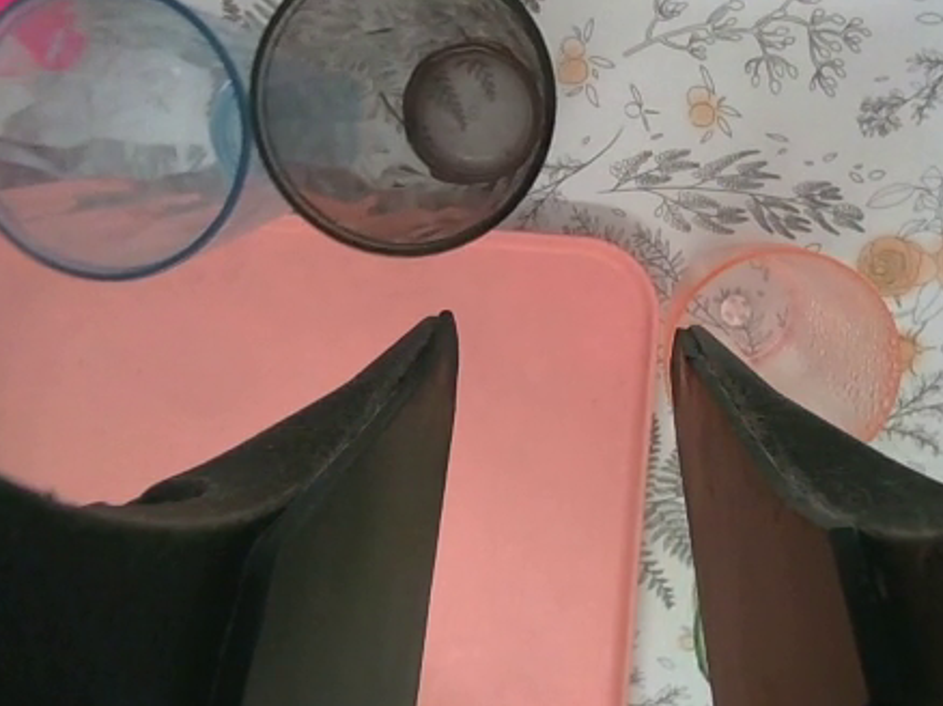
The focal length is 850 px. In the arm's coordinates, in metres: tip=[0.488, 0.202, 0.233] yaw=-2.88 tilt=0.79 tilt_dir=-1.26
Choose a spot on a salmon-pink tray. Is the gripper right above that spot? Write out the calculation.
Salmon-pink tray: at (91, 390)
Where the gripper would land: (596, 237)
Offset right in the image ~ -0.228 m
Offset up in the image ~ -0.071 m
Image right, in the arm's axes = (cos(yaw), sin(yaw)) = (cos(-2.88), sin(-2.88)) = (-0.966, -0.259)
Image up, in the arm's axes = (-sin(yaw), cos(yaw)) = (0.259, -0.966)
Move = offset right * image right + offset up * image up = -0.228 * (-0.966, -0.259) + (-0.071) * (0.259, -0.966) = (0.202, 0.128) m
Goal = tip + move = (0.488, 0.202) + (0.202, 0.128) = (0.690, 0.330) m
Length of the move = sqrt(0.202**2 + 0.128**2) = 0.239 m
Lined up (within 0.02 m)? 0.239 >= 0.02, so no
